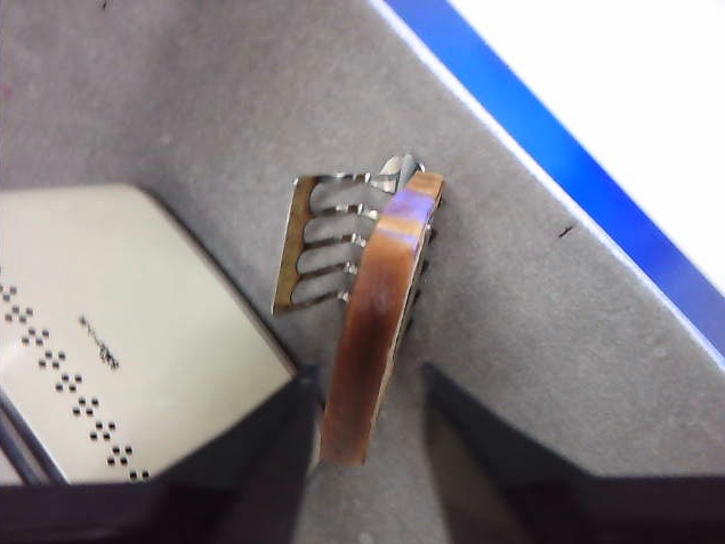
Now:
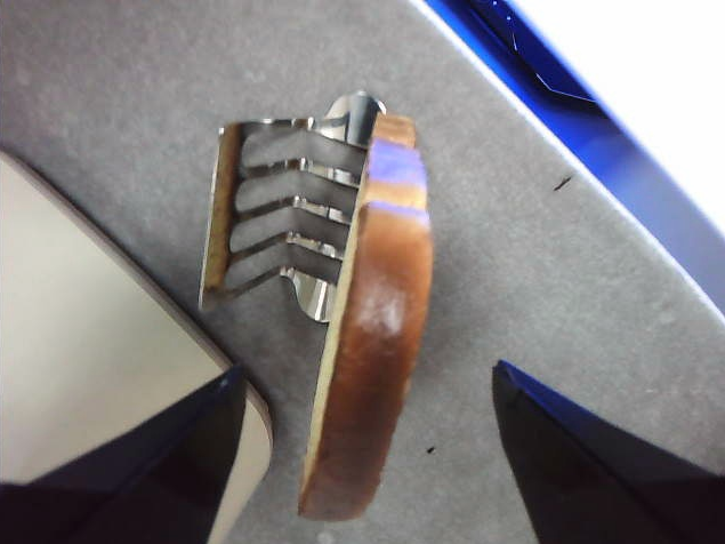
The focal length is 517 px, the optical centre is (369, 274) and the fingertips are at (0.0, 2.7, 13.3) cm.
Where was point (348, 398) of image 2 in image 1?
[348, 358]
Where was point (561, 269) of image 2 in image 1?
[566, 304]
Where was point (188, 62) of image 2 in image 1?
[283, 130]
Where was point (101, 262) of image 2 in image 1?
[207, 277]
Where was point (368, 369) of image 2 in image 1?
[361, 337]
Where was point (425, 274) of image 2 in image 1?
[406, 278]
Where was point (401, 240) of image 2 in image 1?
[391, 253]
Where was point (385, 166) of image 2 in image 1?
[398, 207]
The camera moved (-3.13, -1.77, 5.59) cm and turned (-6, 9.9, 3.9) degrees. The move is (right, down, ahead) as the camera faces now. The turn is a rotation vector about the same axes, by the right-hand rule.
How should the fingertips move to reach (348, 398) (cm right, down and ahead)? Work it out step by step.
Match in image 1: (348, 358)
Lens distortion: small
Corrected for the turn = (348, 358) rotated by (6, -9.9, -3.9) degrees = (262, 309)
Shift in y = 309 - 398 = -89 px
Pixels from centre = 309 - 274 = 35 px
Depth = (focal length * move down - pixels from centre * move ahead) / shift = (517 * (-1.77) - 35 * 5.59) / (-89) = (-915.09 - 195.65) / (-89) = -1110.74 / (-89) = 12.5 cm
Right of the camera = (x - centre x) * depth / focal length = (348 - 369) * 12.5 / 517 = -0.5 cm
Down from the camera = (y - centre y) * depth / focal length = (398 - 274) * 12.5 / 517 = 3.0 cm
From the fingertips = (right, down, depth) - fingertips = (-0.5, 3.0, 12.5) - (0.0, 2.7, 13.3) = (-0.5, 0.3, -0.8) cm
Is that point where the fingertips would close? yes
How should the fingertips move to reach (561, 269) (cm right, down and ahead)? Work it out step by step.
Match in image 1: (566, 304)
Lens distortion: small
Corrected for the turn = (566, 304) rotated by (6, -9.9, -3.9) degrees = (469, 240)
Shift in x = 469 - 561 = -92 px
Pixels from centre = 469 - 369 = 100 px
Depth = (focal length * move right - pixels from centre * move ahead) / shift = (517 * (-3.13) - 100 * 5.59) / (-92) = (-1618.21 - 559) / (-92) = -2177.21 / (-92) = 23.7 cm
Right of the camera = (x - centre x) * depth / focal length = (561 - 369) * 23.7 / 517 = 8.8 cm
Down from the camera = (y - centre y) * depth / focal length = (269 - 274) * 23.7 / 517 = -0.2 cm
From the fingertips = (right, down, depth) - fingertips = (8.8, -0.2, 23.7) - (0.0, 2.7, 13.3) = (8.8, -2.9, 10.4) cm
Is that point where the fingertips would close? no
